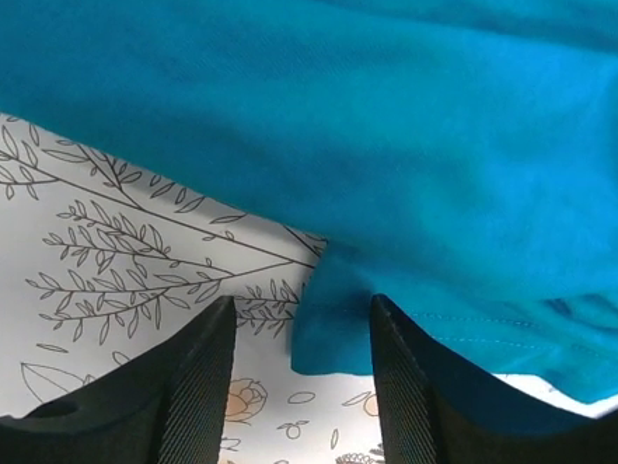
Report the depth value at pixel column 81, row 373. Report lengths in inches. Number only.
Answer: 6.0
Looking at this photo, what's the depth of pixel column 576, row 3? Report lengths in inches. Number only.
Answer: 4.9
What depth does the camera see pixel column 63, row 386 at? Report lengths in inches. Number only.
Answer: 6.0
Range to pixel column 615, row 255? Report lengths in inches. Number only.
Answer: 5.8
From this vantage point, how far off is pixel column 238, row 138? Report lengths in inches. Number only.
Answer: 4.7
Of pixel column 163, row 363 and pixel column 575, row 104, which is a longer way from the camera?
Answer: pixel column 575, row 104
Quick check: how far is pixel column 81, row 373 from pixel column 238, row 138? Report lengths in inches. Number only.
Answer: 3.3
